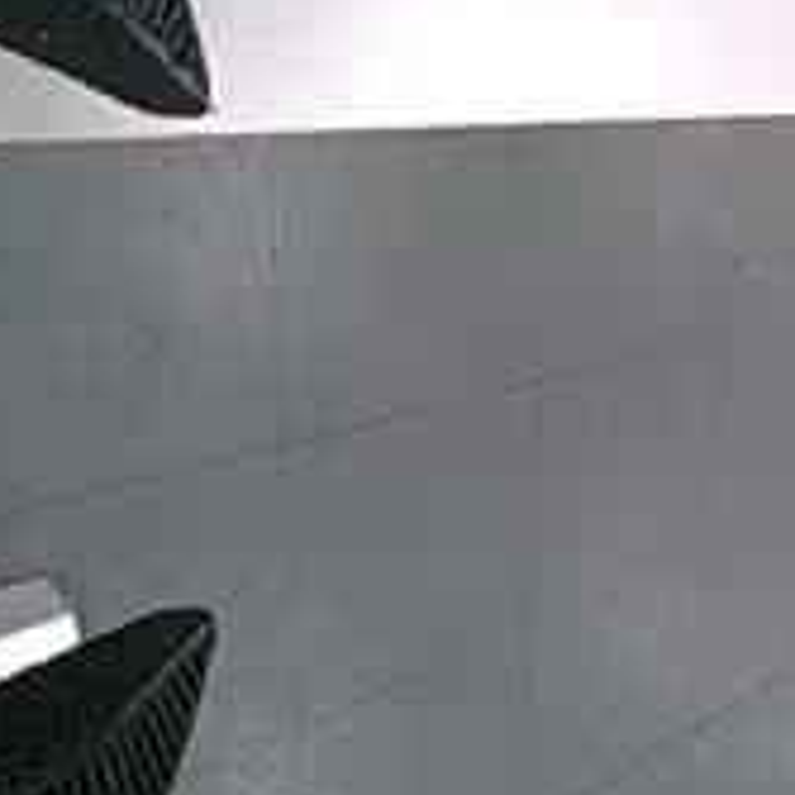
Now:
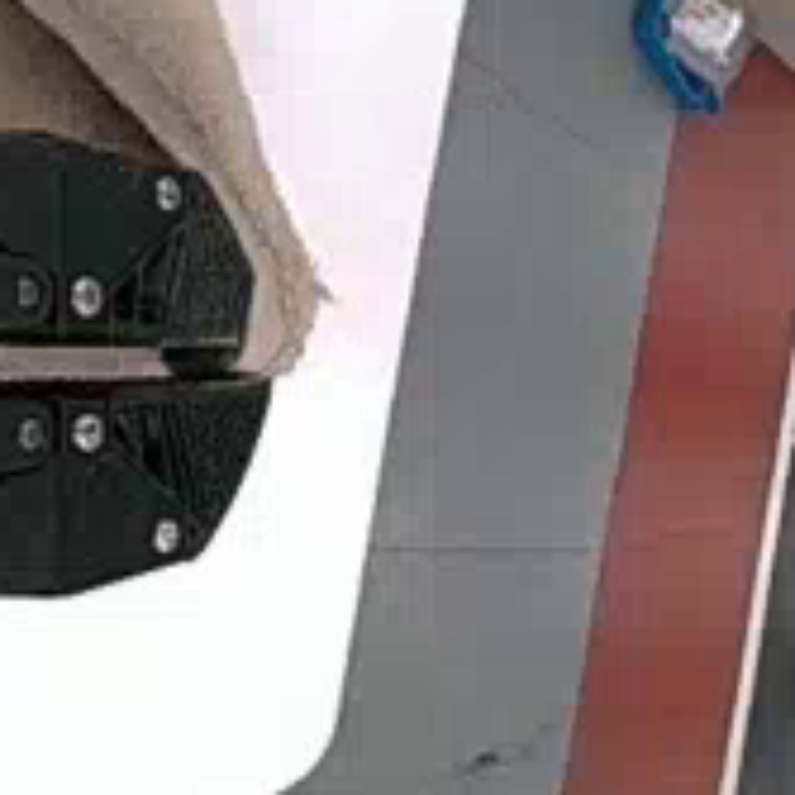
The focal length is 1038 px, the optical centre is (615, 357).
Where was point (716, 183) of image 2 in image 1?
out of view
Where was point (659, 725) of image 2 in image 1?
out of view
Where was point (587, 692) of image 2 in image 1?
out of view
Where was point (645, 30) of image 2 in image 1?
out of view
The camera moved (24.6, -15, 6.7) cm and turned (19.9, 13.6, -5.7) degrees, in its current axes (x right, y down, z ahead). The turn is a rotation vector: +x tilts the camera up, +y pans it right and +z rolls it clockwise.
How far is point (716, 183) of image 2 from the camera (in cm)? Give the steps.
In image 1: out of view, so can't triangulate
Depth by eye ≈ 255.3 cm
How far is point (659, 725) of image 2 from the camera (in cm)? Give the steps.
In image 1: out of view, so can't triangulate
Depth by eye ≈ 258.4 cm
